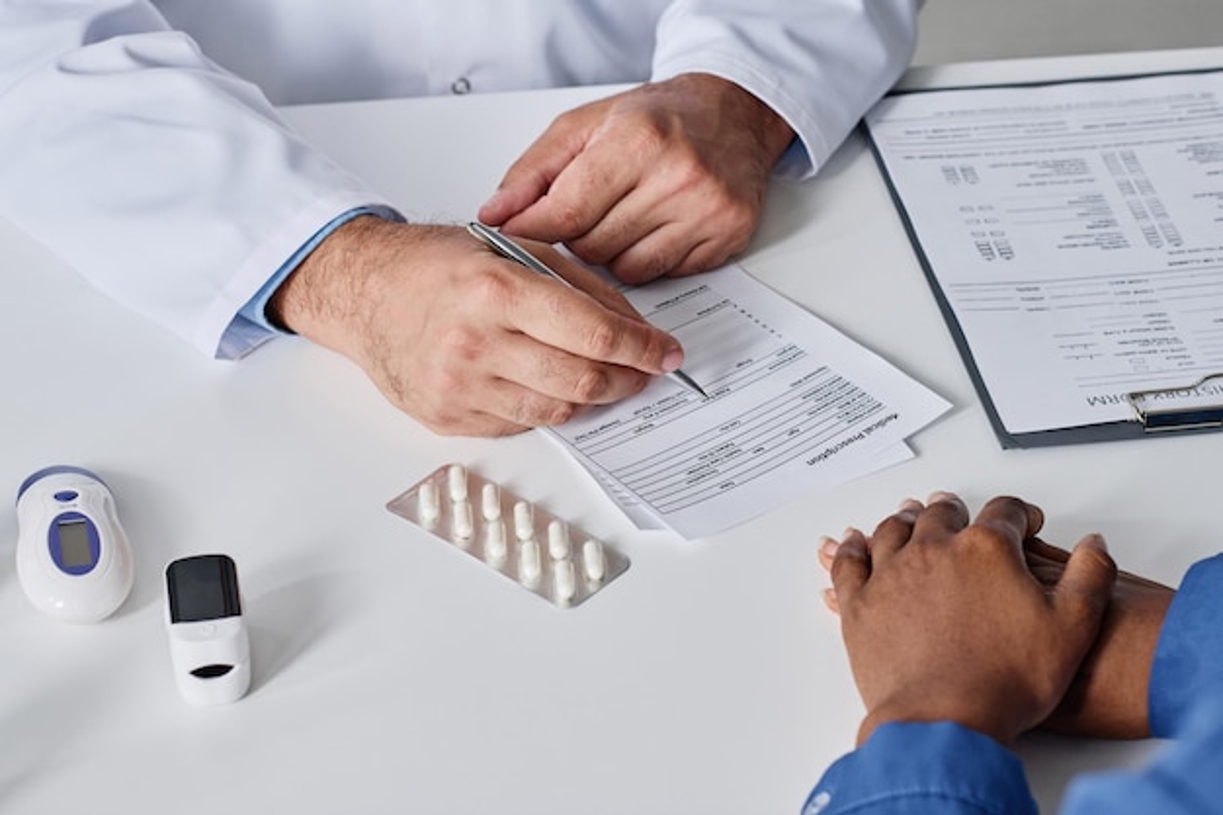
Of the digital thermometer and the spot at pixel <126, 104>, the more distant from the viewpoint is the spot at pixel <126, 104>.
The blister pack of pills is at a depth of 96.1 cm.
From the viewpoint, the spot at pixel <610, 122> is farther than the spot at pixel <1106, 688> by approximately 22.9 cm.
